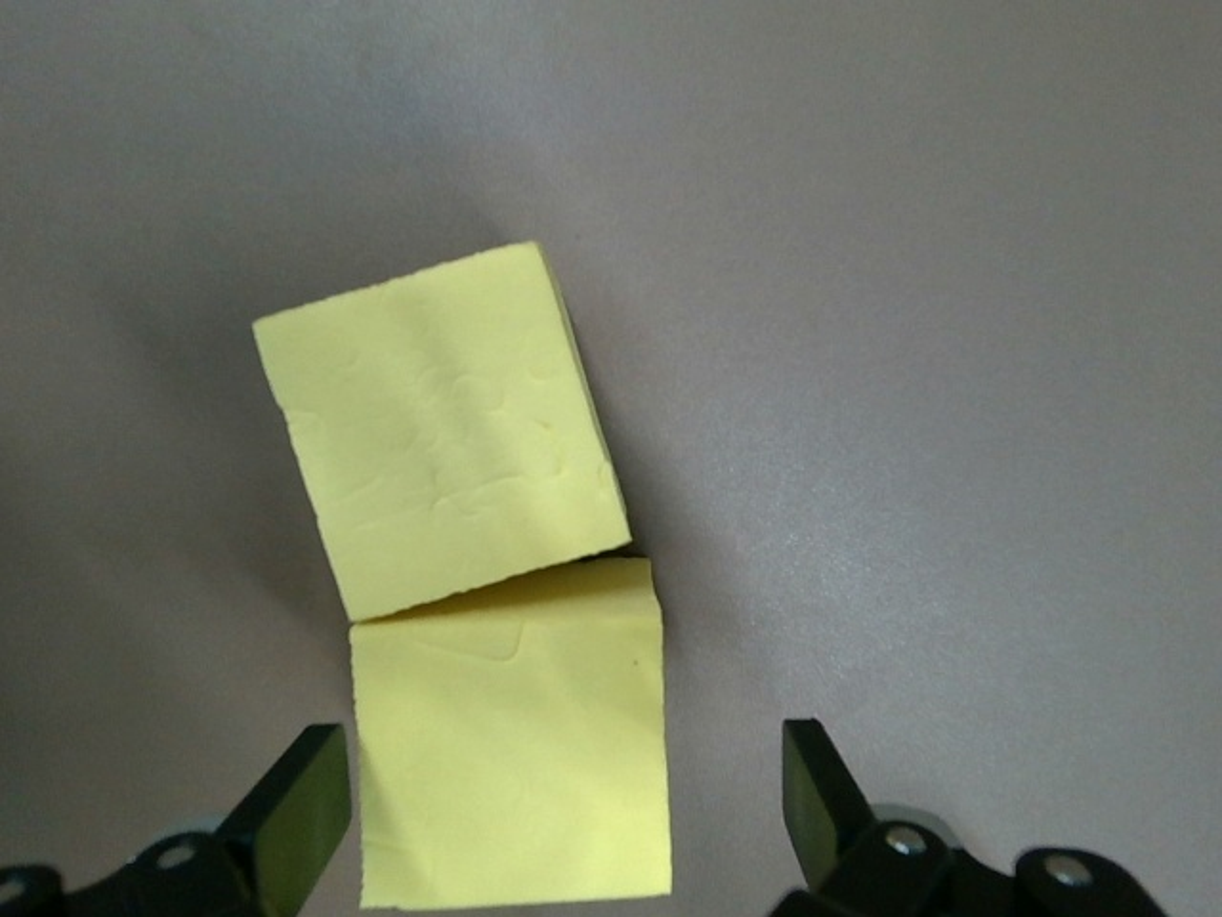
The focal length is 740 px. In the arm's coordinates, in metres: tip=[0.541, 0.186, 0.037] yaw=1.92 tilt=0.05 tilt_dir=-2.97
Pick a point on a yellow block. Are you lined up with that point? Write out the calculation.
Yellow block: at (510, 696)
Going straight down, the gripper lands at: (567, 730)
Error right in the picture: about -0.010 m
Error up in the picture: about 0.016 m
Picture right, in the arm's axes = (cos(yaw), sin(yaw)) = (cos(1.92), sin(1.92)) = (-0.342, 0.940)
Picture up, in the arm's axes = (-sin(yaw), cos(yaw)) = (-0.940, -0.342)
Move = error right * picture right + error up * picture up = -0.010 * (-0.342, 0.940) + 0.016 * (-0.940, -0.342) = (-0.012, -0.015) m
New position = tip + move = (0.541, 0.186) + (-0.012, -0.015) = (0.529, 0.171) m
Length of the move = sqrt((-0.012)^2 + (-0.015)^2) = 0.019 m
Lined up (within 0.02 m)? 0.019 < 0.02, so yes
